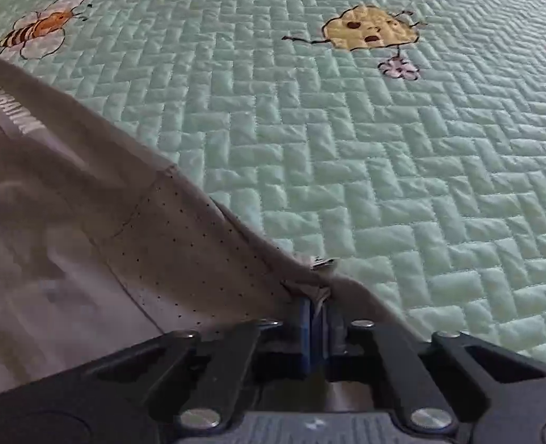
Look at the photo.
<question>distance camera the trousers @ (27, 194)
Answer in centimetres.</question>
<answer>16.2</answer>
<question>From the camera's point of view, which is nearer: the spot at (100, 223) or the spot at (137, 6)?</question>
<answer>spot at (100, 223)</answer>
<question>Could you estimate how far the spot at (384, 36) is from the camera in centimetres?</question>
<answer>29.3</answer>
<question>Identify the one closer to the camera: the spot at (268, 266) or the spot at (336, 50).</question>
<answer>spot at (268, 266)</answer>
